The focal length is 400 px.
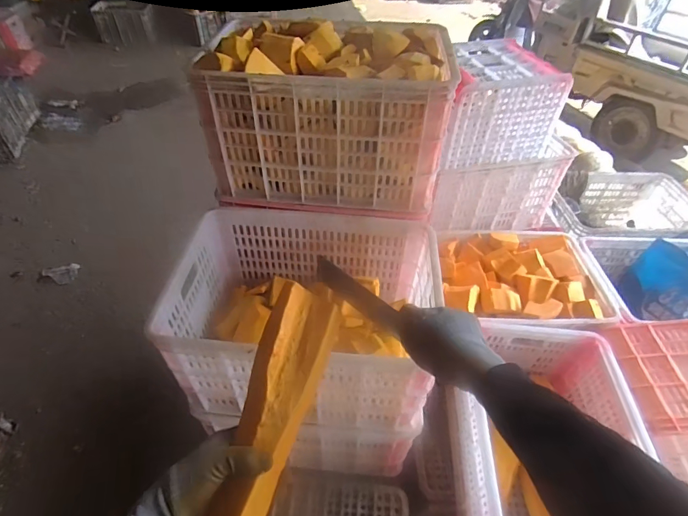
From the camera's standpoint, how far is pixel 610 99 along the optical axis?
7.763 feet

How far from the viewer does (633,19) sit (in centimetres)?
219.3

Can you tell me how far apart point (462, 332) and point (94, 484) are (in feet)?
5.308

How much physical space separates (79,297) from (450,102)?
167.8 cm

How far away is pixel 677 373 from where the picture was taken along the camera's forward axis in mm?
940

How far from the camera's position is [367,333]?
2.830ft

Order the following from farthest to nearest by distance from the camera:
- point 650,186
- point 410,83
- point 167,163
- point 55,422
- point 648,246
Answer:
point 167,163 > point 650,186 > point 55,422 > point 648,246 > point 410,83

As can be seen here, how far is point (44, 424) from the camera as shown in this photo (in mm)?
1402

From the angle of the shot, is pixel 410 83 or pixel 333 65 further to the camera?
pixel 333 65

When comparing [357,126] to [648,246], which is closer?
[357,126]

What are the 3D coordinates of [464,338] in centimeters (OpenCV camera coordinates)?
(14.1, 9.4, 46.9)

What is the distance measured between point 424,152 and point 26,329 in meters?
1.626

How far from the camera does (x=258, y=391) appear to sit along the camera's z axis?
0.460 m

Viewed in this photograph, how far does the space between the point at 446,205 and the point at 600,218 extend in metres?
0.916

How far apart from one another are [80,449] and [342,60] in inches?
63.26

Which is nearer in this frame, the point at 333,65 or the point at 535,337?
the point at 333,65

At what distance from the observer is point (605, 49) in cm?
230.0

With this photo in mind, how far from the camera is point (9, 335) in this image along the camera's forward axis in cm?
147.2

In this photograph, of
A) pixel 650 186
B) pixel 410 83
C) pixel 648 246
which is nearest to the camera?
pixel 410 83

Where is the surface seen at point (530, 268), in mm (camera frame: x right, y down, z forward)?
(548, 31, 1191)

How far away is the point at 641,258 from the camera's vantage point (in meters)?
1.279

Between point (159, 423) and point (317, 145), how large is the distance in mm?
1434

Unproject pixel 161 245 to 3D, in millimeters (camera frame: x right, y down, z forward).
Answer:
(-894, -61, 1940)
